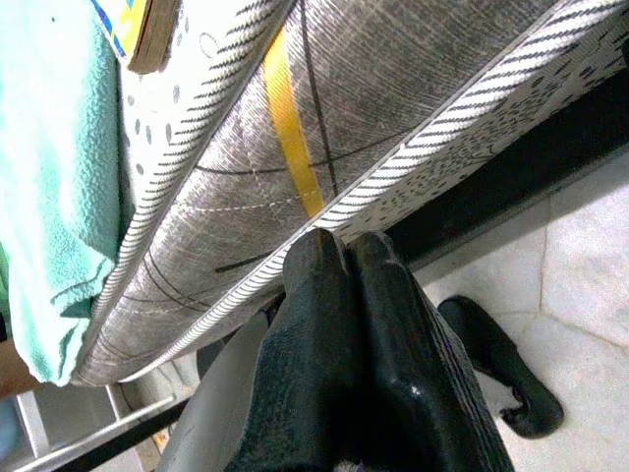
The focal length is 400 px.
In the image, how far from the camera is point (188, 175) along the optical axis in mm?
147

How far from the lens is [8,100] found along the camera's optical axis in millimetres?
235

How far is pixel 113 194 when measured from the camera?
0.210m

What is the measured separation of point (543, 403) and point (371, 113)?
0.578 meters

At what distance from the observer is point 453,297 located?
603mm

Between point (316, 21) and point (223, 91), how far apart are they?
0.113ft

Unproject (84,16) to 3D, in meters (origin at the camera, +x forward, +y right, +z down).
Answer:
(0.173, -0.100, -0.095)

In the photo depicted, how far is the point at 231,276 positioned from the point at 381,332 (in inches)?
6.96

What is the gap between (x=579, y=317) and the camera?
50.5 cm

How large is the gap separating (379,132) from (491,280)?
0.496 m

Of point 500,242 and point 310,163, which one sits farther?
point 500,242

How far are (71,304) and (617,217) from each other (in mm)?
560

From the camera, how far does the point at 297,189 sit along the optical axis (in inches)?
6.25

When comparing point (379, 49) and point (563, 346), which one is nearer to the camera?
point (379, 49)

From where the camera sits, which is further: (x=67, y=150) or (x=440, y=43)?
(x=67, y=150)

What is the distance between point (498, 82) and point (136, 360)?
374mm

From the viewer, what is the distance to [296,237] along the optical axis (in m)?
0.195

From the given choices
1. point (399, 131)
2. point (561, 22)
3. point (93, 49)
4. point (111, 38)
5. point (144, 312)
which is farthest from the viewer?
point (144, 312)

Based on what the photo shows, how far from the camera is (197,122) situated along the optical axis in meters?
0.127

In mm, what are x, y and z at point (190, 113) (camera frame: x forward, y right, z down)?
(125, -39, -38)

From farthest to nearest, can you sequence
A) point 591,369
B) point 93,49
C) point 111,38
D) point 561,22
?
point 591,369, point 93,49, point 111,38, point 561,22

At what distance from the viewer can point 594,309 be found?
494mm

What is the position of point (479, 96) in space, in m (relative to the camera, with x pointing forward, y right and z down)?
(0.125, 0.052, -0.043)
